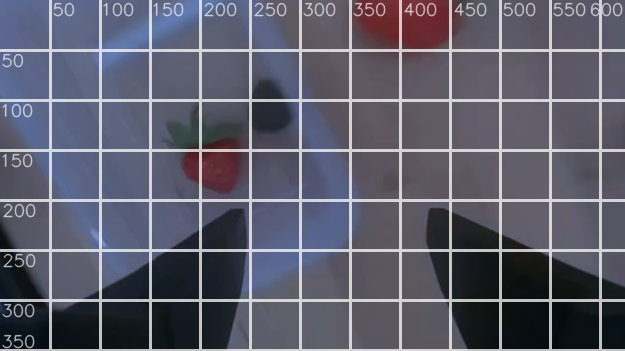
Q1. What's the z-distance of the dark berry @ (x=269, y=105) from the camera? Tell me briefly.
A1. The dark berry @ (x=269, y=105) sits about 19.7 centimeters away.

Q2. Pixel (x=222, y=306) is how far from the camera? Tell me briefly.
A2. 8.5 centimeters from the camera.

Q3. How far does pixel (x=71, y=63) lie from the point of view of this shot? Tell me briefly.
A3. 21.6 centimeters, roughly.

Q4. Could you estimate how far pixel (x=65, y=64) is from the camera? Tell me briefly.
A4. That's 21.6 centimeters.

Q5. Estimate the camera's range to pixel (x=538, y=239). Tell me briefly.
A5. That's 21.1 centimeters.

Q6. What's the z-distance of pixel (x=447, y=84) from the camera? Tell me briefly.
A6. Roughly 19.9 centimeters.

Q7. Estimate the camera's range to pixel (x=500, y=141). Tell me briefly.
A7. 20.3 centimeters, roughly.

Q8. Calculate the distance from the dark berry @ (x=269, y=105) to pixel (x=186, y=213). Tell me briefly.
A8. The distance is about 8.4 centimeters.

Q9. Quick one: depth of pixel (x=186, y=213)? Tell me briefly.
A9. Approximately 22.7 centimeters.

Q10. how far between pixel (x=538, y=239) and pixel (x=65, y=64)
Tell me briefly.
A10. Somewhere around 28.3 centimeters.

